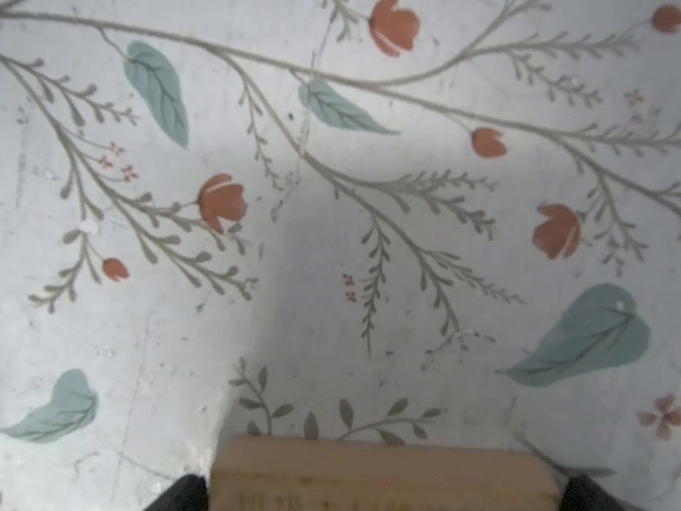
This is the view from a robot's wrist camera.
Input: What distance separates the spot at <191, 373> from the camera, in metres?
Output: 0.102 metres.
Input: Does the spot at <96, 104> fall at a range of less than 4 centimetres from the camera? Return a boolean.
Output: False
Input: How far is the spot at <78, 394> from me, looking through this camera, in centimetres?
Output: 10.7 centimetres.
